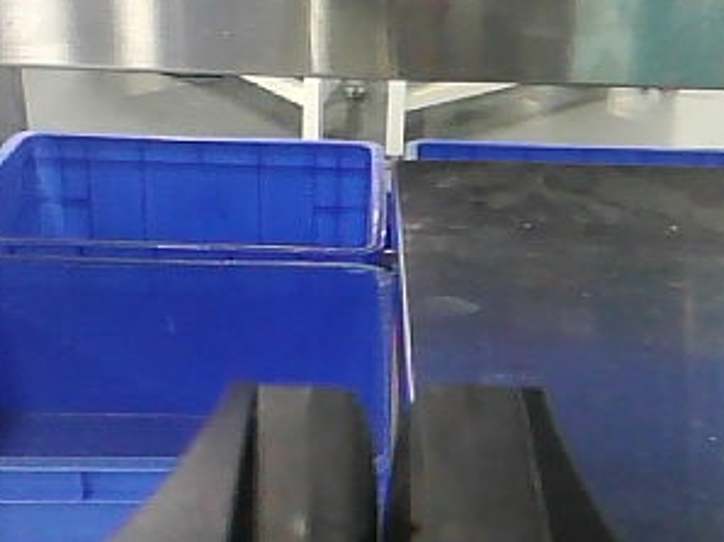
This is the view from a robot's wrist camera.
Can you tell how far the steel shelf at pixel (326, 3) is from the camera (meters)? The range from the camera to the steel shelf at pixel (326, 3) is 0.581 m.
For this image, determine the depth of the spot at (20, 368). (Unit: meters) The camera sees the spot at (20, 368) at a depth of 1.086 m.
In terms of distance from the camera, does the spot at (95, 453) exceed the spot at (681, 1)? Yes.
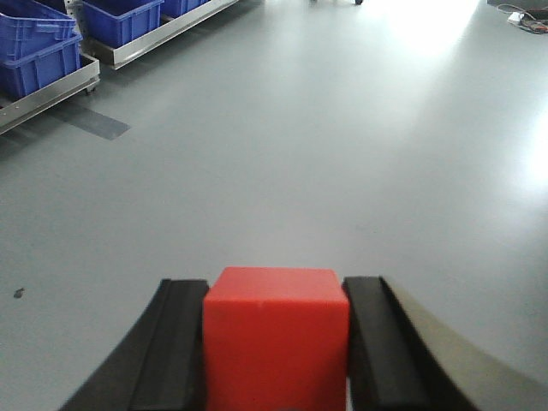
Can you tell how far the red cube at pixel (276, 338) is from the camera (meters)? The range from the camera to the red cube at pixel (276, 338) is 0.103 m.
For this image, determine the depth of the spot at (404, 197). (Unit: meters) The camera sees the spot at (404, 197) at a depth of 1.661 m.
